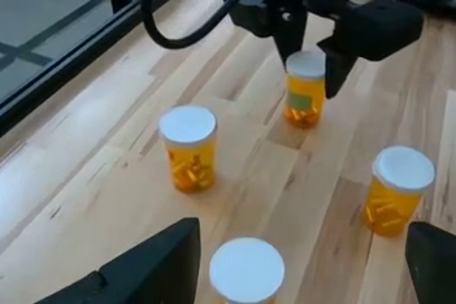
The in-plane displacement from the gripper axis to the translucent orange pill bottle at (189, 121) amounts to 7.7 centimetres left and 2.3 centimetres down.
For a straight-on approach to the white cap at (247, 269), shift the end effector 2.5 centimetres left and 8.5 centimetres down.
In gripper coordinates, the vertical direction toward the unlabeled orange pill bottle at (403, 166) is down.
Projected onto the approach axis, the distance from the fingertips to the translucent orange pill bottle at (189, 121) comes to 23.2 centimetres.
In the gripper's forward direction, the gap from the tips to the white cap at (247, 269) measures 11.8 centimetres.
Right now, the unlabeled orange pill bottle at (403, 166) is 22.7 centimetres from the gripper tips.
